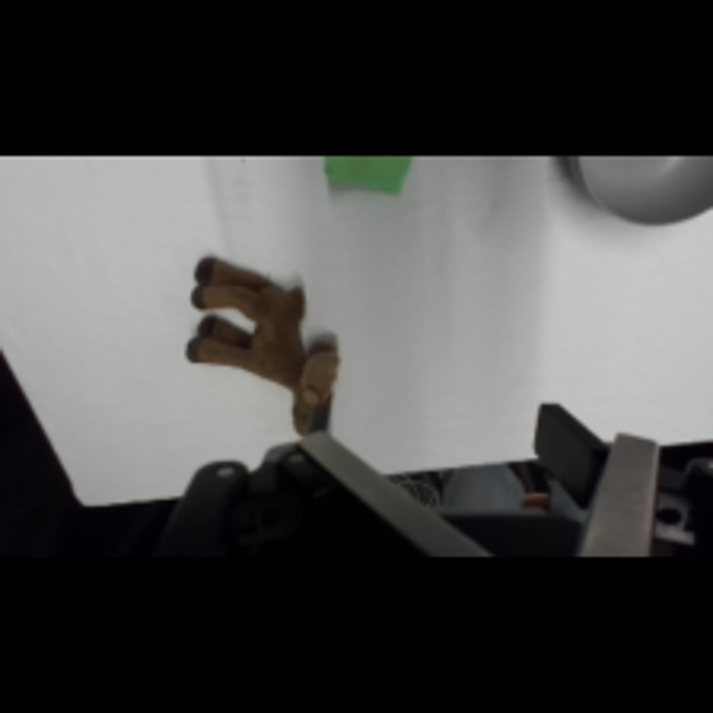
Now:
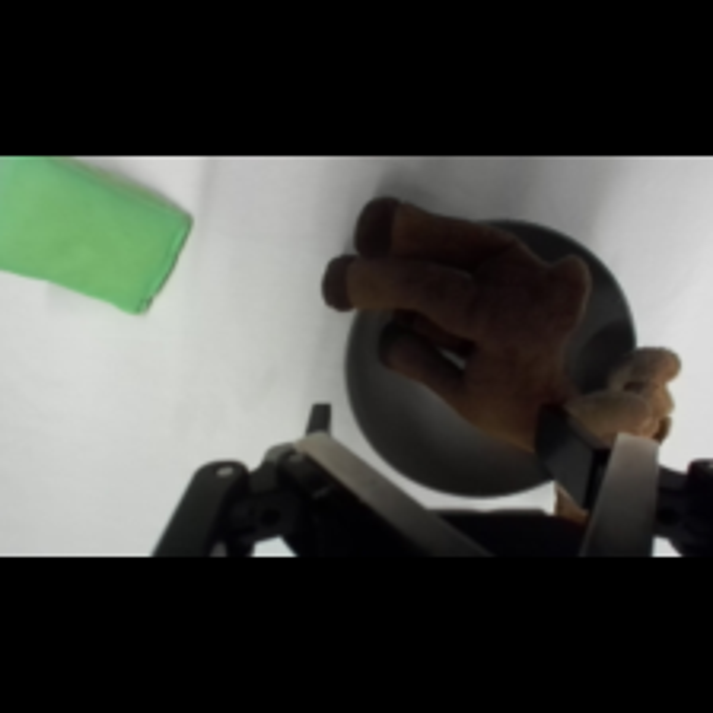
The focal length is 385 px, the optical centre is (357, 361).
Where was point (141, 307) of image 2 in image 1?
[401, 184]
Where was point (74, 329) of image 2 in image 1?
[355, 221]
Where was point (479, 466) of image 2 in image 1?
[676, 198]
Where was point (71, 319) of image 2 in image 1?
[351, 215]
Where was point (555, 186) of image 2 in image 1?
out of view
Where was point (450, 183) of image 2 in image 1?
out of view
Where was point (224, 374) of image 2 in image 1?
[460, 215]
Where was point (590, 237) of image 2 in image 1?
out of view
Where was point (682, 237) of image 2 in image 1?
out of view
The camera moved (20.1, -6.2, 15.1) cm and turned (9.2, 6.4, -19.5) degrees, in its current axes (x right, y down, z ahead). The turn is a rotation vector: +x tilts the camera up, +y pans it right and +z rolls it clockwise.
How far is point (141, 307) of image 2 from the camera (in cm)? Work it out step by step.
In image 1: (401, 184)
Lens distortion: small
Corrected for the turn = (401, 184) rotated by (-9.2, -6.4, 19.5) degrees = (400, 271)
Parallax in x = 400 - 141 = 259 px
Pixels from centre = 400 - 357 = 43 px
Depth = (focal length × move right - pixels from centre × move ahead) / parallax = (385 × 20.1 - 43 × 15.1) / 259 = (7738.5 - 649.3) / 259 = 7089.2 / 259 = 27.4 cm
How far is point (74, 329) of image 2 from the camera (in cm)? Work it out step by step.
In image 1: (355, 221)
Lens distortion: small
Corrected for the turn = (355, 221) rotated by (-9.2, -6.4, 19.5) degrees = (348, 286)
Parallax in x = 348 - 74 = 274 px
Pixels from centre = 348 - 357 = -9 px
Depth = (focal length × move right - pixels from centre × move ahead) / parallax = (385 × 20.1 - (-9) × 15.1) / 274 = (7738.5 - (-135.9)) / 274 = 7874.4 / 274 = 28.7 cm
